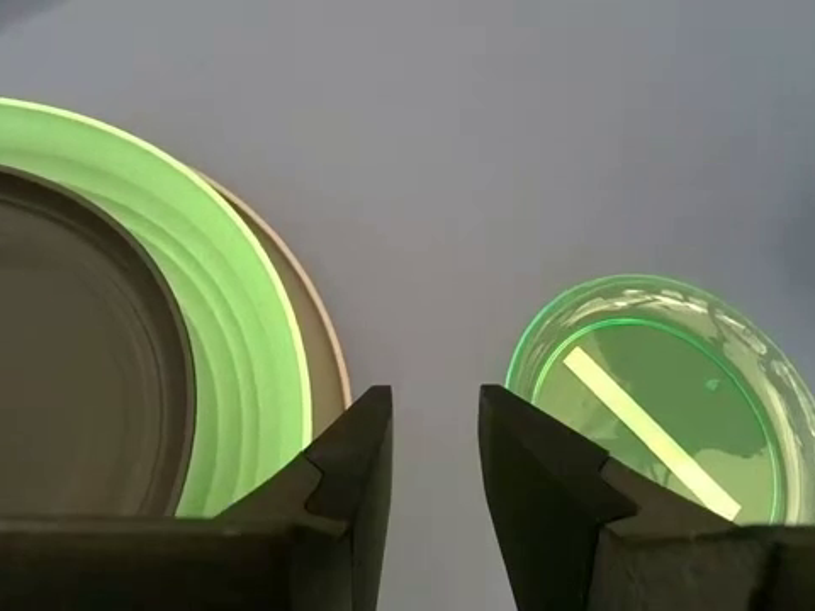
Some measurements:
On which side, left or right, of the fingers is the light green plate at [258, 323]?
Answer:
left
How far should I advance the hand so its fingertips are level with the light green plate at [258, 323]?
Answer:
approx. 0.10 meters
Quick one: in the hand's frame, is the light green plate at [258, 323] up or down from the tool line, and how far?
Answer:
down 0.02 meters
